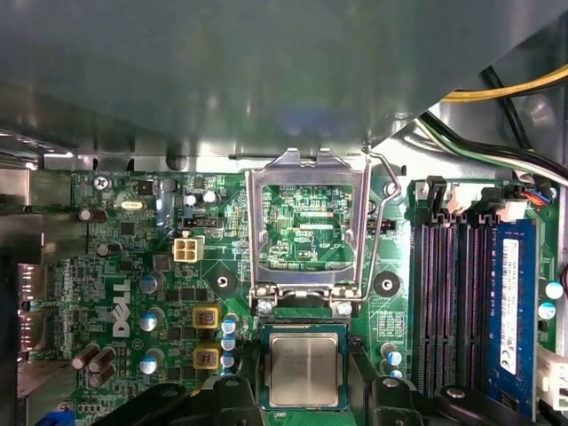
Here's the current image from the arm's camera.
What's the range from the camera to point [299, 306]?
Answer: ~15.8 centimetres
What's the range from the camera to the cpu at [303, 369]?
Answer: ~15.2 centimetres
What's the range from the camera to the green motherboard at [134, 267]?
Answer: ~16.1 centimetres
